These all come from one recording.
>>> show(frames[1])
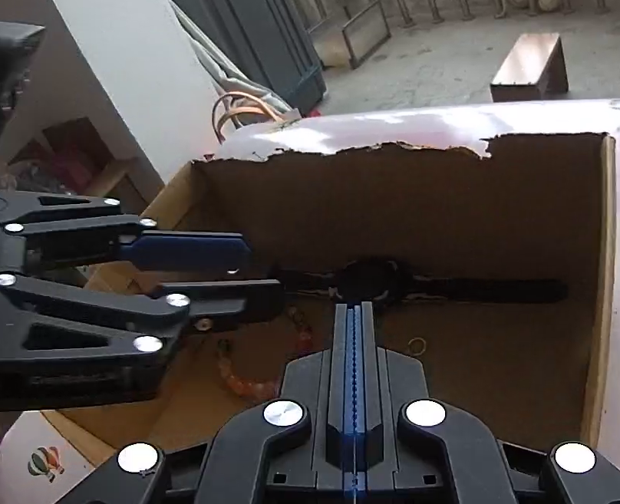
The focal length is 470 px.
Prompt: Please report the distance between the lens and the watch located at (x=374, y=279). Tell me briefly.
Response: The watch located at (x=374, y=279) sits about 32.5 cm away.

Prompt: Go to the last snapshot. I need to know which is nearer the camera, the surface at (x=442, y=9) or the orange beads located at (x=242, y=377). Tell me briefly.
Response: That's the orange beads located at (x=242, y=377).

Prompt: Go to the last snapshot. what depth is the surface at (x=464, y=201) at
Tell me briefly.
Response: 25.8 cm or so.

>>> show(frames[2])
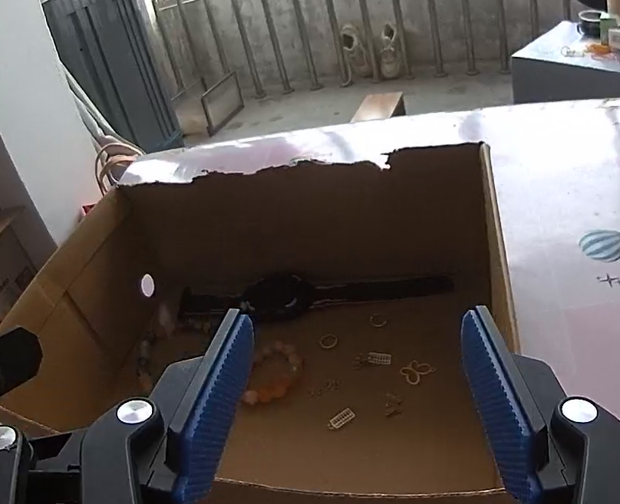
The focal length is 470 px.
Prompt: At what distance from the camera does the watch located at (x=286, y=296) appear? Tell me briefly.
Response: About 37.4 cm from the camera.

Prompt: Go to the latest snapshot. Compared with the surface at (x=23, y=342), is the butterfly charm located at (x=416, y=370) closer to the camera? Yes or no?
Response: no

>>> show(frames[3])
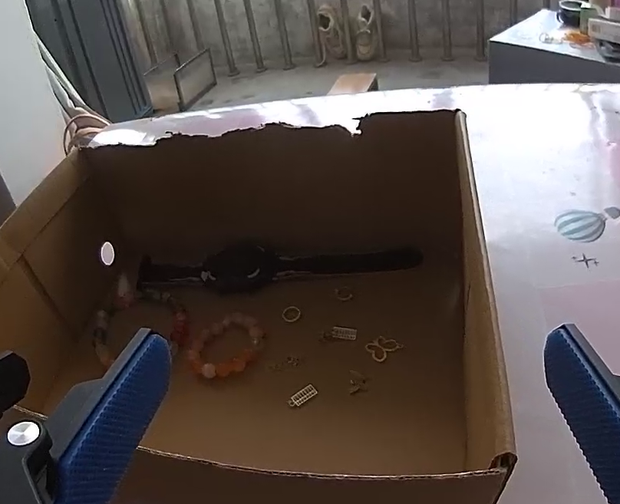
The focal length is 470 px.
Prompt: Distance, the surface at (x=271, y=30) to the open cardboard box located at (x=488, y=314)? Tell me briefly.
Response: Looks like 220.0 cm.

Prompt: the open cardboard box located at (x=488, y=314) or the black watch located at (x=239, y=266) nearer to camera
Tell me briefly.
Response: It's the open cardboard box.

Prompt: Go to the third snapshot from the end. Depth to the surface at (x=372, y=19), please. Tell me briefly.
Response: Looks like 187.0 cm.

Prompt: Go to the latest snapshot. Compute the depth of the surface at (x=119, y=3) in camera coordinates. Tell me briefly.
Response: Roughly 144.0 cm from the viewpoint.

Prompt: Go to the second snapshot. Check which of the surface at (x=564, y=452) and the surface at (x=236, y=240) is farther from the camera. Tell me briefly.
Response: It would be the surface at (x=236, y=240).

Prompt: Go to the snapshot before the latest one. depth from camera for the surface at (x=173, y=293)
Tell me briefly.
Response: I'd say 43.3 cm.

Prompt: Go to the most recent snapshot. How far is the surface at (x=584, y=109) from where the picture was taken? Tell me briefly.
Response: Depth: 47.2 cm.

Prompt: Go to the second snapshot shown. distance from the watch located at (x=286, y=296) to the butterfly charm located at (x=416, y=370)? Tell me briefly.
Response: My estimate is 12.1 cm.

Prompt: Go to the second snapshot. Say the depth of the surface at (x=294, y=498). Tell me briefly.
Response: Its depth is about 17.0 cm.

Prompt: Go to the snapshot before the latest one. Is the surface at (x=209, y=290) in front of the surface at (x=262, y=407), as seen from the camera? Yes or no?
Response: no

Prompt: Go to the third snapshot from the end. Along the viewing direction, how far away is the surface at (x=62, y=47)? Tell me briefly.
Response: I'd estimate 94.4 cm.

